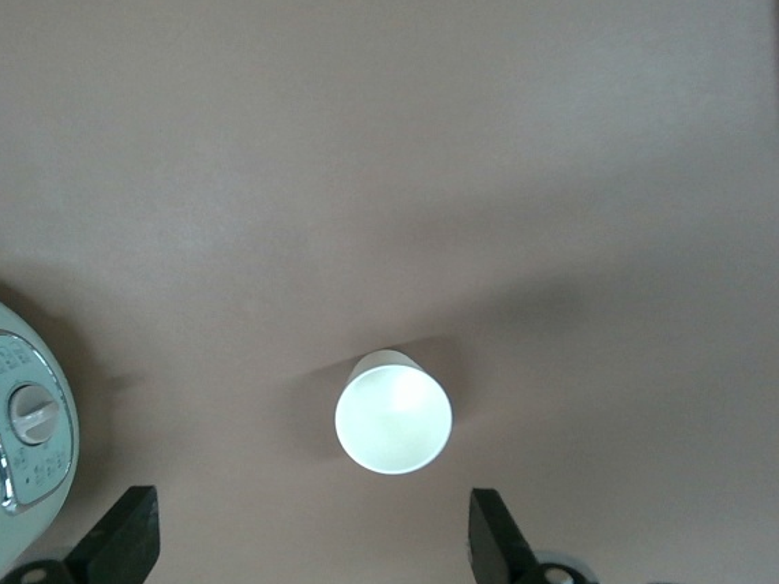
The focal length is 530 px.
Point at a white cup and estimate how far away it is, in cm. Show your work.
Pixel: (392, 407)
Endpoints: (350, 375), (433, 458)
Apparent size = √((433 − 350)² + (458 − 375)²) = 117 px
True size ≈ 8.0 cm
Distance from the camera = focal length × true size ÷ apparent size = 530 × 8.0 ÷ 117 = 36.2 cm
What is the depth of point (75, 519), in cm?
45.6
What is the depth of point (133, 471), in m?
0.448
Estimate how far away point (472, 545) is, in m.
0.146
